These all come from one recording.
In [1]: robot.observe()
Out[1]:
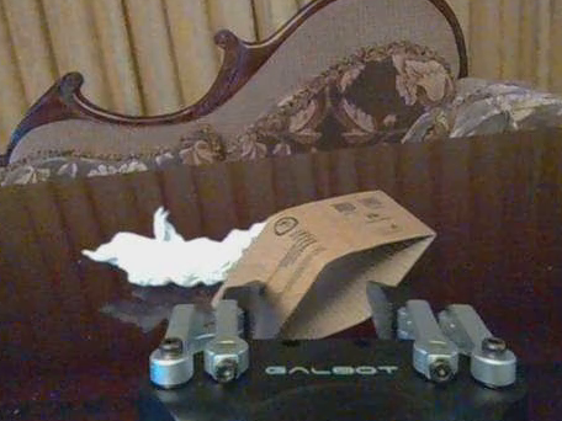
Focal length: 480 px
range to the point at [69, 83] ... 1.68 metres.
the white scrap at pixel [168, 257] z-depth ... 0.28 metres.
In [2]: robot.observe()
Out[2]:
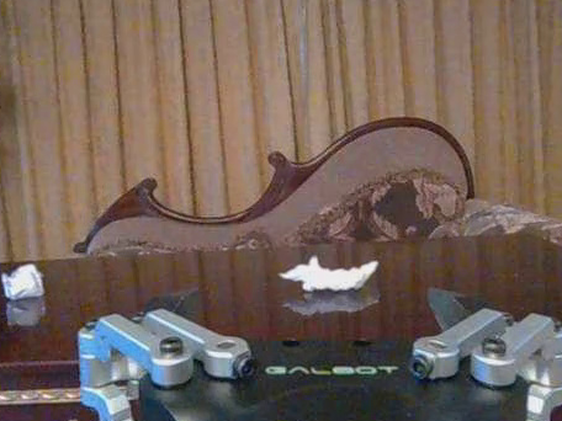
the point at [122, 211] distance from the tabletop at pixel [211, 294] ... 1.59 metres.
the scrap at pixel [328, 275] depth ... 0.59 metres.
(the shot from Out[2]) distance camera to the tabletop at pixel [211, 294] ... 0.61 metres.
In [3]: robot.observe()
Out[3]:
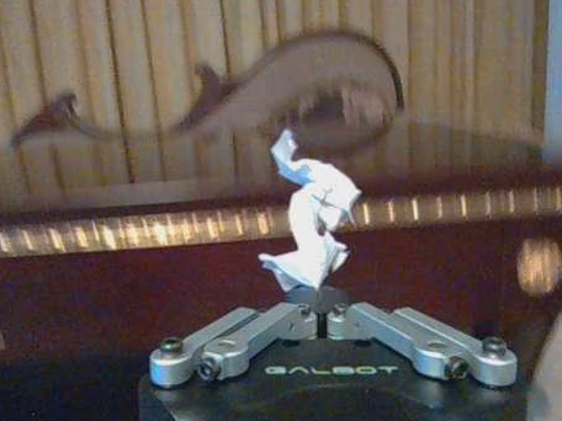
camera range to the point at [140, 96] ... 2.44 metres.
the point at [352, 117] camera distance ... 1.70 metres.
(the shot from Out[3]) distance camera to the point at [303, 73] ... 1.88 metres.
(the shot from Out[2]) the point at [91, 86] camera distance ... 2.55 metres.
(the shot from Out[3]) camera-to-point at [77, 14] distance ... 2.31 metres.
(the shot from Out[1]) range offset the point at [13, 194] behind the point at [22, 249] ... 0.15 metres.
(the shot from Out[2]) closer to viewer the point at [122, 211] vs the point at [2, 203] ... The point at [122, 211].
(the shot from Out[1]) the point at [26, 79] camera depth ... 2.19 metres.
